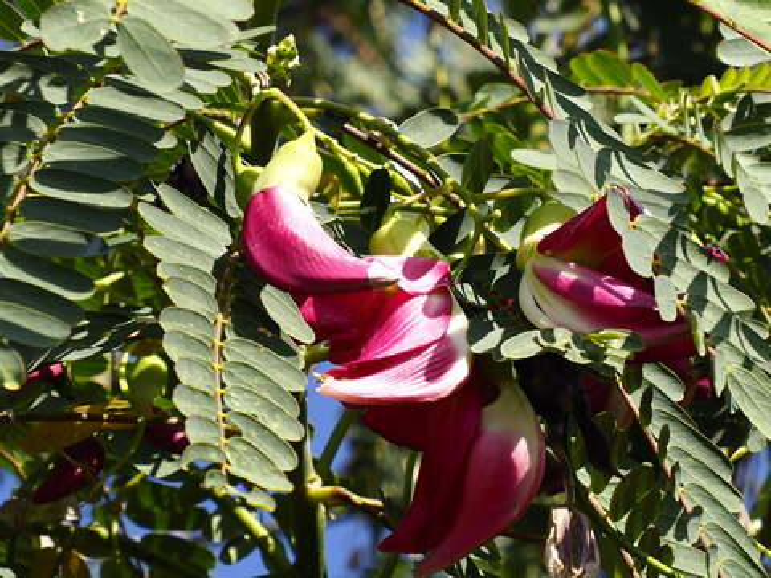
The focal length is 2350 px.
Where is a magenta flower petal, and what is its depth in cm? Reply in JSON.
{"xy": [439, 471], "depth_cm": 65.3}
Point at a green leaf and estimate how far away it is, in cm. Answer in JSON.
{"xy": [73, 215], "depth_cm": 65.8}
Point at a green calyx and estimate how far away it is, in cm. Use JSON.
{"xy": [288, 169], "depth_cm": 67.6}
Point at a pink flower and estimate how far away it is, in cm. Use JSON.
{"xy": [362, 305], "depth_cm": 66.2}
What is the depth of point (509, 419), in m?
0.657
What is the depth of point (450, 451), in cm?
65.3
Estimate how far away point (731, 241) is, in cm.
89.5
